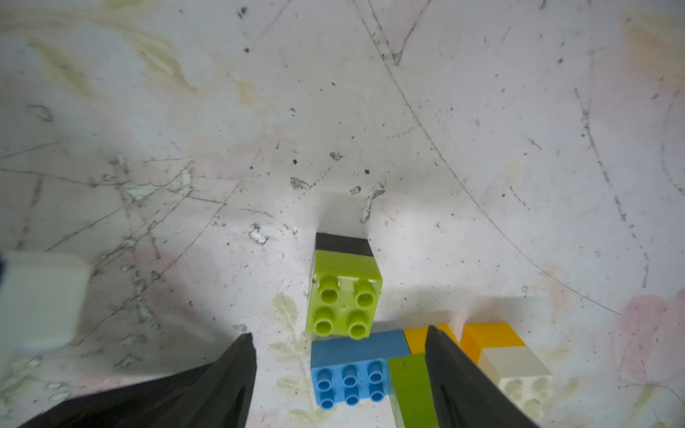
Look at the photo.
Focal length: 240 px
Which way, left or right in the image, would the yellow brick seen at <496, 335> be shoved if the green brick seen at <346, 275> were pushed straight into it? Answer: Right.
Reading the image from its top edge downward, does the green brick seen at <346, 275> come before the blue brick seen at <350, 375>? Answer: Yes.
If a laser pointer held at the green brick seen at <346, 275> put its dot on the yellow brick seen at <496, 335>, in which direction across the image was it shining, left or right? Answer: Right.
